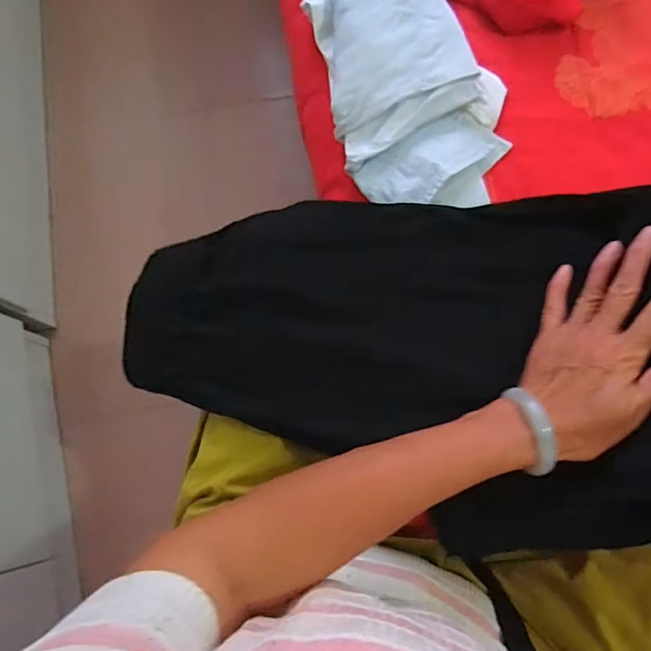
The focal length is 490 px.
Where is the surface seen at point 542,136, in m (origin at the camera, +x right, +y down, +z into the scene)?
(0.229, -0.195, 0.492)

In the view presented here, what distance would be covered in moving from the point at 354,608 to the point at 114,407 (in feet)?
2.570

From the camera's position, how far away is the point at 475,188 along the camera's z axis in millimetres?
470

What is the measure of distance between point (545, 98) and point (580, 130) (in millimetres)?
50

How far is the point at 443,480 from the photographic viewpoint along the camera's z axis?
0.308 meters

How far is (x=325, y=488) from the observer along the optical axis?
29.9 cm

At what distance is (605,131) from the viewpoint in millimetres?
484

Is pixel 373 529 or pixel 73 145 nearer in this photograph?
pixel 373 529

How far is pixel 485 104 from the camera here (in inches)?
18.74

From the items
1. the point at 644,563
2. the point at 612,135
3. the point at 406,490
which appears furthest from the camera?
the point at 612,135

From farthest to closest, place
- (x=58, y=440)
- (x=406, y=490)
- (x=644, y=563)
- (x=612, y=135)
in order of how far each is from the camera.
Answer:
(x=58, y=440) > (x=612, y=135) > (x=644, y=563) > (x=406, y=490)

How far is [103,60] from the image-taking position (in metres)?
0.975

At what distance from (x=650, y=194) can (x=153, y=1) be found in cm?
100.0

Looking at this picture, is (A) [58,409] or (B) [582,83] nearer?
(B) [582,83]

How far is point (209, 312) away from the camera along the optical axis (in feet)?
1.580

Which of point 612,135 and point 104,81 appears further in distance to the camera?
point 104,81

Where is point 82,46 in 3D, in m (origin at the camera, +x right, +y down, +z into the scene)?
(-0.417, -0.494, 0.986)

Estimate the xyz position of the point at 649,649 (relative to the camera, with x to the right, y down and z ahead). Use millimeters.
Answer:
(277, 277, 364)

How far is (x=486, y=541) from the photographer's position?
0.350 metres

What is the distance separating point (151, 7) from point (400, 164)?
0.781m

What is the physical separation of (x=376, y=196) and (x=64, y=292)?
706 mm

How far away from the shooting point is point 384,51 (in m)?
0.475

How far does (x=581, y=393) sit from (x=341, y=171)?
0.315 meters
